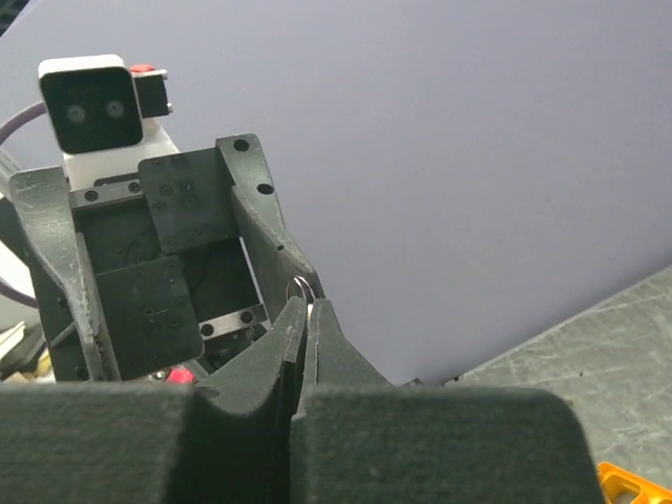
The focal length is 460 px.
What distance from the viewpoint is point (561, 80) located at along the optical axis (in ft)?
2.178

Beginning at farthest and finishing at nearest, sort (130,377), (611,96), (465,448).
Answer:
(611,96), (130,377), (465,448)

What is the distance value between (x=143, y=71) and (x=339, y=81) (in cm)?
46.4

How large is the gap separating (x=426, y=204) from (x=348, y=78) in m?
0.232

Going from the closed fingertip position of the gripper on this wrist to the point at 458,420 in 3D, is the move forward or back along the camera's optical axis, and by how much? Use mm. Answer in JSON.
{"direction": "back", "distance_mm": 117}

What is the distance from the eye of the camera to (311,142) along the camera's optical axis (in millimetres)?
695

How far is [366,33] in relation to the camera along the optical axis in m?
0.633

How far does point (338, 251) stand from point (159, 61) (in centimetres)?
39.5

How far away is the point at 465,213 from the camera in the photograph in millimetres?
746

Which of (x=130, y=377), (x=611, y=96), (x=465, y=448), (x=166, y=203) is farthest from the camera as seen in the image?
(x=611, y=96)

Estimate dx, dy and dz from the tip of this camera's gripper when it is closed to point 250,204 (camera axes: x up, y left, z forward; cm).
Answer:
(3.9, 3.0, 5.4)

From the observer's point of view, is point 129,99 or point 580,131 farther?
point 580,131

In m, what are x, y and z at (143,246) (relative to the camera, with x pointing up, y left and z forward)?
(0.003, 0.095, 0.221)

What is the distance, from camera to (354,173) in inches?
28.18

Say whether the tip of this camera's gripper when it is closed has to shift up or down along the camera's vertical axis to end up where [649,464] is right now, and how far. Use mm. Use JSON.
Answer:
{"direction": "down", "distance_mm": 236}

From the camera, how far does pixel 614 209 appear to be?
747 millimetres

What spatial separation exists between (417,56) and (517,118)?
0.178 meters

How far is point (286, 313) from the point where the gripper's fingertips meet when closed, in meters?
0.024

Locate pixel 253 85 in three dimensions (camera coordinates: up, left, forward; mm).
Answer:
(242, 120, 659)

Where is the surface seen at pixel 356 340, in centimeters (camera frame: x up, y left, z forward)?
(-16.4, -3.7, 84.5)

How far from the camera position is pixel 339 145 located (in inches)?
27.46

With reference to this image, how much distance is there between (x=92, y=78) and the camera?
0.214m

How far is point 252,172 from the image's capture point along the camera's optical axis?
0.726 ft

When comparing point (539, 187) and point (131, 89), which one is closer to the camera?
point (131, 89)

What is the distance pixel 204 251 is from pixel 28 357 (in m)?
3.025

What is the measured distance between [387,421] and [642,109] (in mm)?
826
